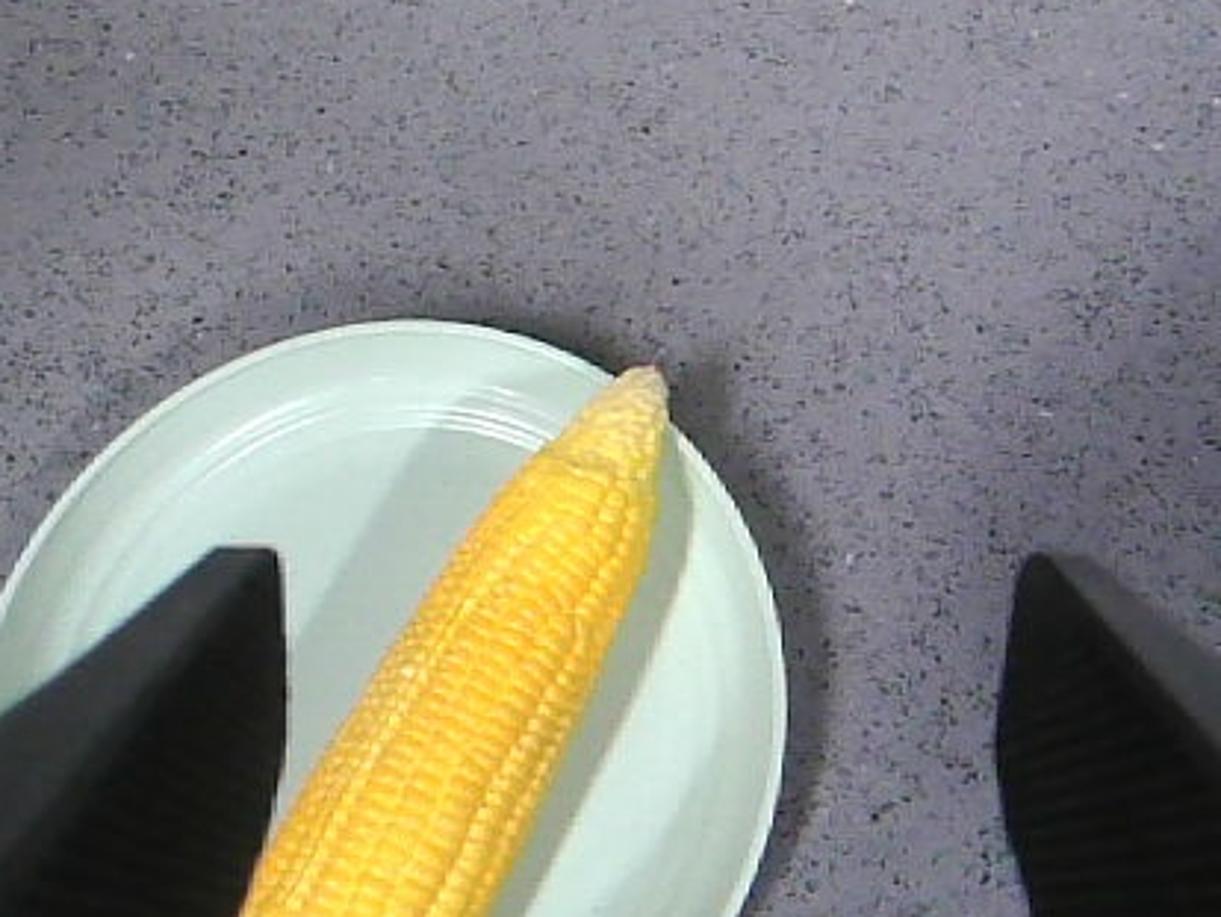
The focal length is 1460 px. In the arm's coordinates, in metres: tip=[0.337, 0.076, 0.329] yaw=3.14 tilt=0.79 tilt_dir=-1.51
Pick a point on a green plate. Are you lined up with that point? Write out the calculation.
Green plate: at (349, 449)
Spot straight below the gripper: (695, 853)
Gap right in the picture ≈ -0.093 m
Gap up in the picture ≈ 0.102 m
Picture right, in the arm's axes = (cos(yaw), sin(yaw)) = (cos(3.14), sin(3.14)) = (-1.000, 0.002)
Picture up, in the arm's axes = (-sin(yaw), cos(yaw)) = (-0.002, -1.000)
Move = gap right × picture right + gap up × picture up = -0.093 × (-1.000, 0.002) + 0.102 × (-0.002, -1.000) = (0.093, -0.102) m
Target = tip + move = (0.337, 0.076) + (0.093, -0.102) = (0.430, -0.026) m
Length of the move = √(0.093² + (-0.102)²) = 0.138 m
Lined up (within 0.02 m)? 0.138 ≥ 0.02, so no
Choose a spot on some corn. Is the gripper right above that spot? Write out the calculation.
Corn: at (376, 883)
Spot straight below the gripper: (695, 853)
Gap right in the picture ≈ -0.067 m
Gap up in the picture ≈ -0.009 m
Picture right, in the arm's axes = (cos(yaw), sin(yaw)) = (cos(3.14), sin(3.14)) = (-1.000, 0.002)
Picture up, in the arm's axes = (-sin(yaw), cos(yaw)) = (-0.002, -1.000)
Move = gap right × picture right + gap up × picture up = -0.067 × (-1.000, 0.002) + (-0.009) × (-0.002, -1.000) = (0.067, 0.009) m
Target = tip + move = (0.337, 0.076) + (0.067, 0.009) = (0.404, 0.085) m
Length of the move = √(0.067² + 0.009²) = 0.068 m
Lined up (within 0.02 m)? 0.068 ≥ 0.02, so no
